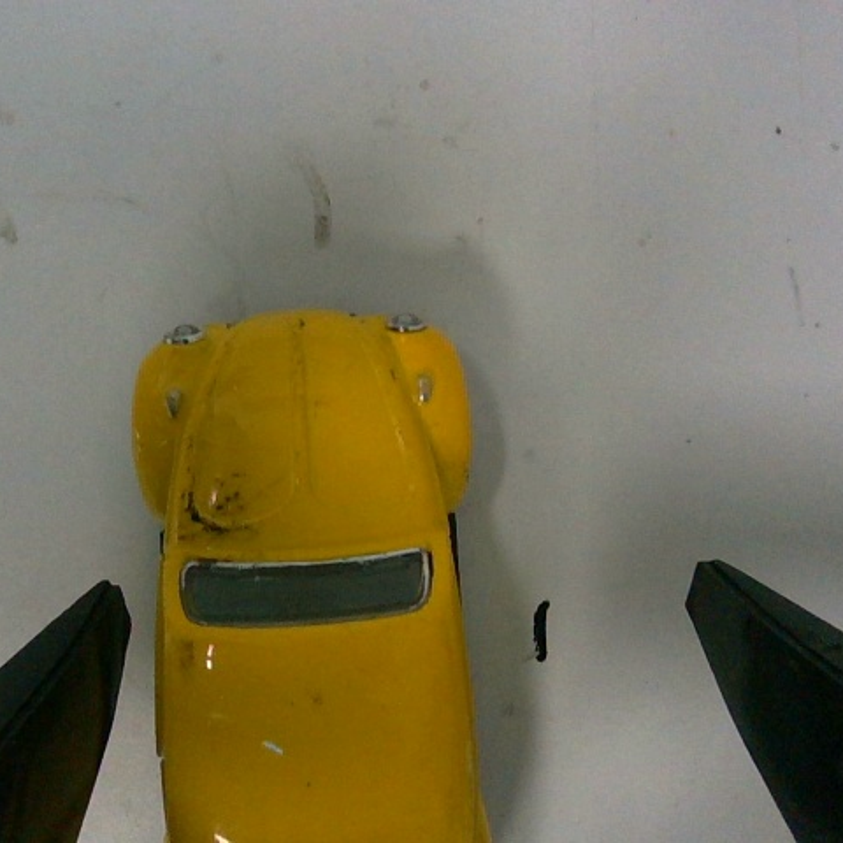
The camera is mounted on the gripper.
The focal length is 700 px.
Where's the yellow toy car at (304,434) relative to the claw, left or right? Tell me briefly.
Answer: My answer: left.
Am I supposed to move up or down in my camera frame to point at the yellow toy car? Tell me briefly.
Answer: Up, toward the yellow toy car.
